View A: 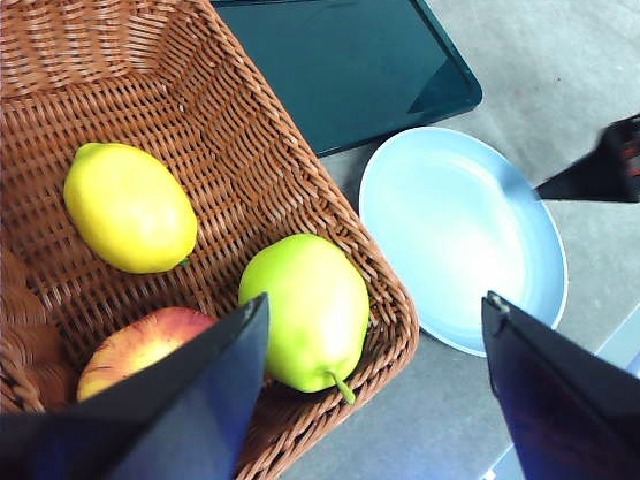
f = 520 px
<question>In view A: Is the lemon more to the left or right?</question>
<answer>Left</answer>
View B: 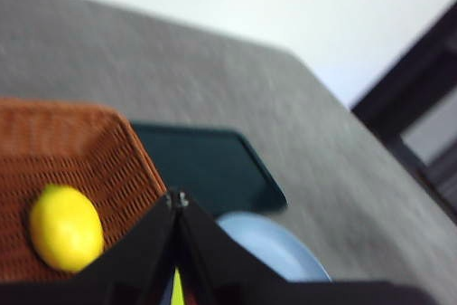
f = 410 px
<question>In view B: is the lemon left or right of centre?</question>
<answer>Left</answer>
